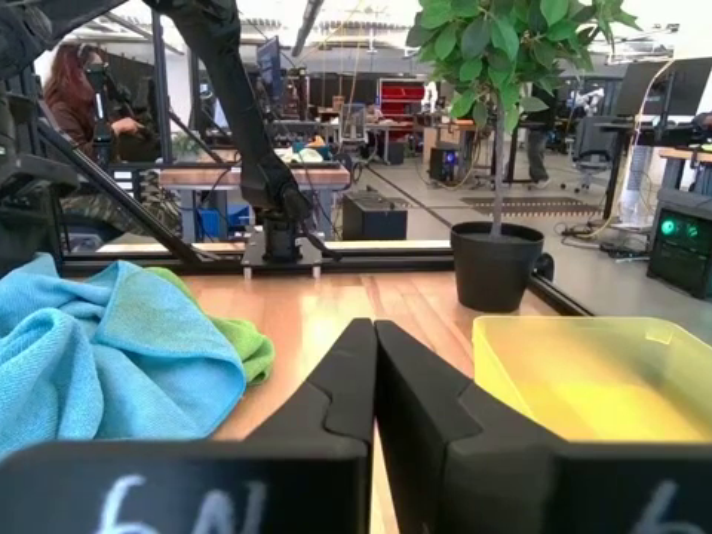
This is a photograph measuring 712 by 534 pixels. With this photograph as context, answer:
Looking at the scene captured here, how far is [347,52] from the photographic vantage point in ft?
14.448

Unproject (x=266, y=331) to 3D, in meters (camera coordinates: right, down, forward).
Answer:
(-0.105, 0.075, 0.553)

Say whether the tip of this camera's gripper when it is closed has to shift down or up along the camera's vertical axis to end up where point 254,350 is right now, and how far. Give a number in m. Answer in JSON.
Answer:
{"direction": "down", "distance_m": 0.061}

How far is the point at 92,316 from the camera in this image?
391mm

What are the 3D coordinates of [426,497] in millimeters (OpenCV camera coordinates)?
(10, 32, 67)

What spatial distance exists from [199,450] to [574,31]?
54.9 cm

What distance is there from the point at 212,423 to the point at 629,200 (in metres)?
4.404

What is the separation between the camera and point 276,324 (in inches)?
22.66

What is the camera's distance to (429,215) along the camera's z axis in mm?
3798

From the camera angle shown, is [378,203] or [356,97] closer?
[378,203]

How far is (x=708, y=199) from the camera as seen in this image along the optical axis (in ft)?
10.628

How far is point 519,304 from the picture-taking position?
655mm

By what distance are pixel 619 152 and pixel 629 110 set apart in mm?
348

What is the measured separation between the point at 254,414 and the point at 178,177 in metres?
1.601

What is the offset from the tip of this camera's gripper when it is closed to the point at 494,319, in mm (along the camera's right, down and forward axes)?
(124, 31, 348)

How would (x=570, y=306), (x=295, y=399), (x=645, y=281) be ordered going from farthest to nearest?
(x=645, y=281) > (x=570, y=306) > (x=295, y=399)

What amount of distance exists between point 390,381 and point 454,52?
1.632ft

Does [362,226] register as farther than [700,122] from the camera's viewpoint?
No

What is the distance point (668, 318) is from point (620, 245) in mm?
1163

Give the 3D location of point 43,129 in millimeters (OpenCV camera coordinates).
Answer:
(-430, -189, 633)

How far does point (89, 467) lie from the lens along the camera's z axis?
1.39 inches

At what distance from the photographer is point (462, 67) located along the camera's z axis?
51.0 cm

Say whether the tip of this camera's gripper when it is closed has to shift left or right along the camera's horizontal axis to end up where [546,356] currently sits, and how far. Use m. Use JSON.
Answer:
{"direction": "right", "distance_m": 0.177}

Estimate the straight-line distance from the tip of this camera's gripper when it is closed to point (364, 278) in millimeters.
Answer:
635

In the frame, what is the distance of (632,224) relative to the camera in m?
4.059

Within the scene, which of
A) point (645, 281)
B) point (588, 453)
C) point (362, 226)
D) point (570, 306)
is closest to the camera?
point (588, 453)

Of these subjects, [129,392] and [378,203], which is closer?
[129,392]
